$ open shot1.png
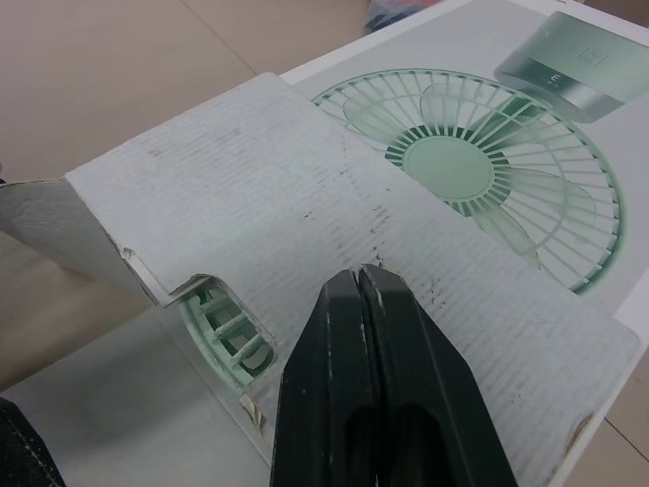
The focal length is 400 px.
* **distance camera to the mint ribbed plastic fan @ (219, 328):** 10.5 cm
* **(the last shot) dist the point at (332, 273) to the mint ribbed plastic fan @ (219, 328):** 3.3 cm
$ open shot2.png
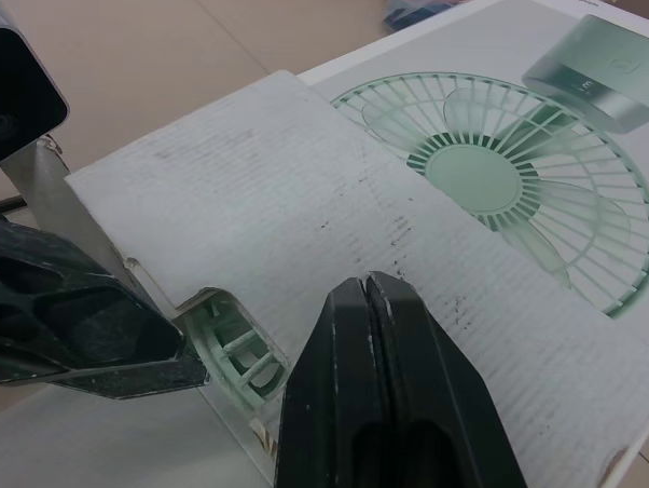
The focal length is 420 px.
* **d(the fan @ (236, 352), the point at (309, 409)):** 4.6 cm
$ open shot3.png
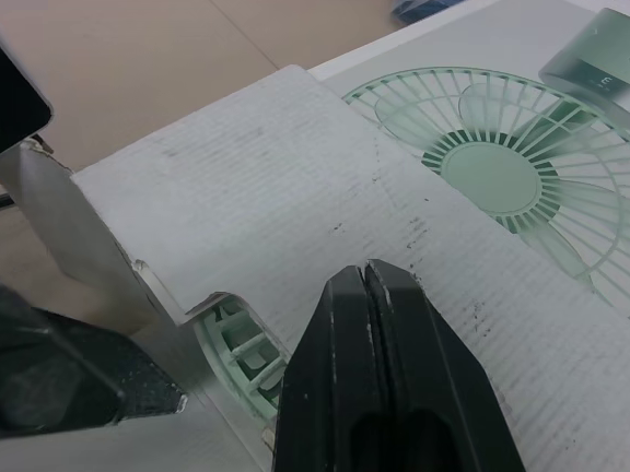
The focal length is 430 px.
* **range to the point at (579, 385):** 8.9 cm
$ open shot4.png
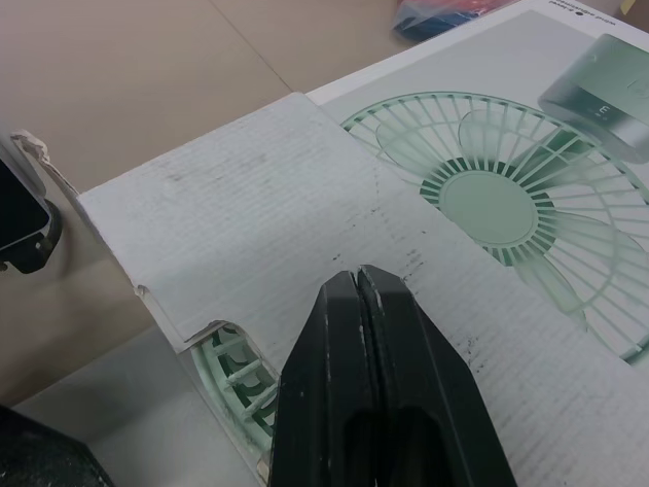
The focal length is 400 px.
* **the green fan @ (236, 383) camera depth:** 9.6 cm
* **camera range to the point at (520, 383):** 9.3 cm
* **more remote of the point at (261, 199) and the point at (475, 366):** the point at (261, 199)
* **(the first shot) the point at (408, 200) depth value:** 12.1 cm
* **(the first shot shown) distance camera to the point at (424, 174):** 13.1 cm
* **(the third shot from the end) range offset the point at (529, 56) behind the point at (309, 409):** 11.5 cm
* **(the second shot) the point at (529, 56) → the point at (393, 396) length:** 17.0 cm
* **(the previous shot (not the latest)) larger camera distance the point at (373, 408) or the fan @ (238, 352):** the fan @ (238, 352)
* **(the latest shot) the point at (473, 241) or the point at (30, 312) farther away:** the point at (30, 312)
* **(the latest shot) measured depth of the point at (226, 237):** 11.4 cm
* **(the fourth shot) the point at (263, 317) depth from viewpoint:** 10.0 cm
